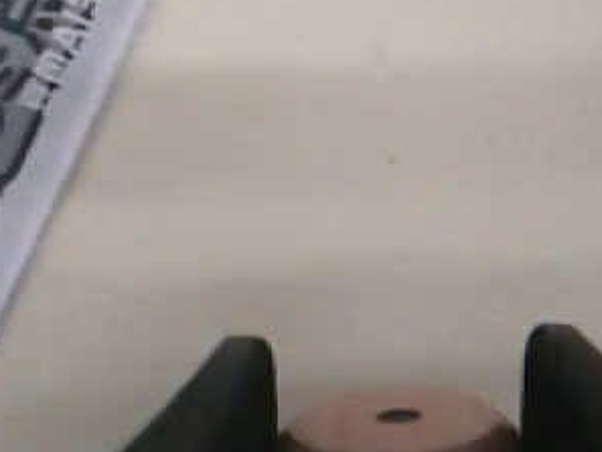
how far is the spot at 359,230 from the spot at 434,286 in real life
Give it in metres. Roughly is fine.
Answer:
~0.02 m
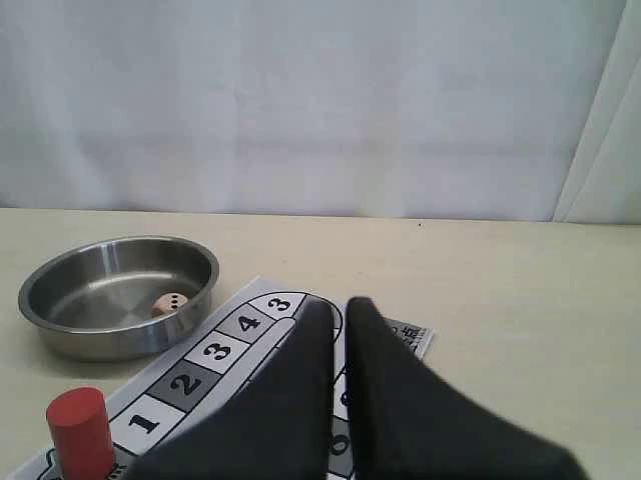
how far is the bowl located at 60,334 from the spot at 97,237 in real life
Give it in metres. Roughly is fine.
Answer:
~0.27 m
